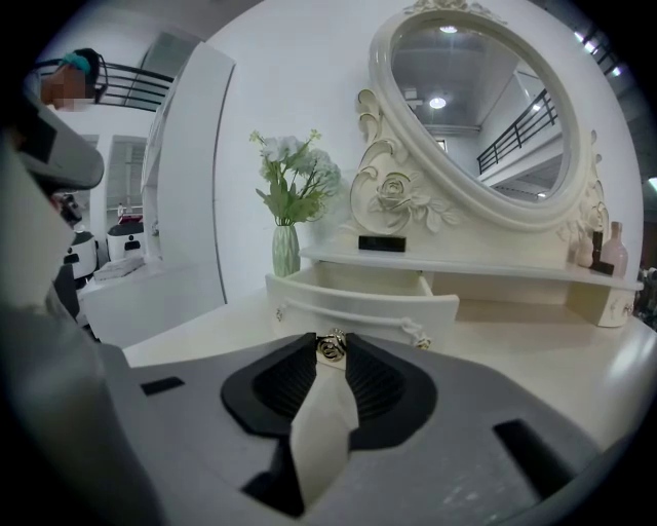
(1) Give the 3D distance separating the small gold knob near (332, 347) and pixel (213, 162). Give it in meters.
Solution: Roughly 0.869 meters.
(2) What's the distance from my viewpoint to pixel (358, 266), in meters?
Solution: It's 0.204 meters away.
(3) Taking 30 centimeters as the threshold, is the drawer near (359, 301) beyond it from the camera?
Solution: No.
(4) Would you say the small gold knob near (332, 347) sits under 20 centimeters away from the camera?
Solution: Yes.
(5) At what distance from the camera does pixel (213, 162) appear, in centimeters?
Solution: Roughly 54.8 centimeters from the viewpoint.
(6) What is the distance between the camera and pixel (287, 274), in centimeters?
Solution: About 29.4 centimeters from the camera.
